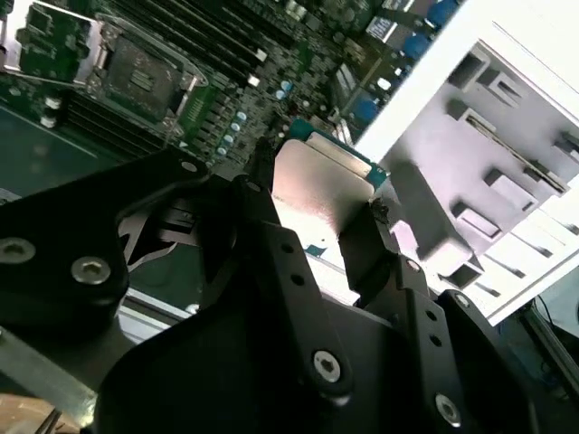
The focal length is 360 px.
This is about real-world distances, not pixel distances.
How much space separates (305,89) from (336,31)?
0.177 ft

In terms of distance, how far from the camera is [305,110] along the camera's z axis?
1.077 feet

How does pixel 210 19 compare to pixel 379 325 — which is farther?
pixel 210 19

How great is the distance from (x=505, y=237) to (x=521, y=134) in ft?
0.431

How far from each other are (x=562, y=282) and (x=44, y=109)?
1671mm

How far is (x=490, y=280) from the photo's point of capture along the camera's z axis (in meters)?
0.458

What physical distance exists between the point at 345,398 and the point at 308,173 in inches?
3.73

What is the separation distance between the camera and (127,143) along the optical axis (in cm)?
35.3

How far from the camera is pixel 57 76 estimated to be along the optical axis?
32.3cm

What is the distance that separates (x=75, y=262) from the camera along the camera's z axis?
0.209ft

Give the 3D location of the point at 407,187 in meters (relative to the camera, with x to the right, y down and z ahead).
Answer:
(0.115, -0.027, 0.346)

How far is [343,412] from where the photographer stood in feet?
0.199

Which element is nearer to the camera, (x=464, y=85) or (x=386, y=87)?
(x=386, y=87)

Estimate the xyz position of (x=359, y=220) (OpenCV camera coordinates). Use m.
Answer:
(0.030, 0.002, 0.148)

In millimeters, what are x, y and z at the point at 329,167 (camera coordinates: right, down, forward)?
(16, -19, 140)

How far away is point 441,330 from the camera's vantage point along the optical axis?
88 millimetres

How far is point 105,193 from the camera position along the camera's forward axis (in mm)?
82

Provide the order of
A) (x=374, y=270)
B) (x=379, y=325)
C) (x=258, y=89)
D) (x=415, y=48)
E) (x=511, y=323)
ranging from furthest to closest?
(x=511, y=323)
(x=258, y=89)
(x=415, y=48)
(x=374, y=270)
(x=379, y=325)

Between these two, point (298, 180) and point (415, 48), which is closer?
point (298, 180)

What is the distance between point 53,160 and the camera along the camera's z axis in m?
0.319

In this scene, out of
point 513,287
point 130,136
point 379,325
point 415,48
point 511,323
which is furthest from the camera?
point 511,323

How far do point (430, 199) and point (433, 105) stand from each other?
97mm

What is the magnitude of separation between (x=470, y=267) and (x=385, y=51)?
278 millimetres
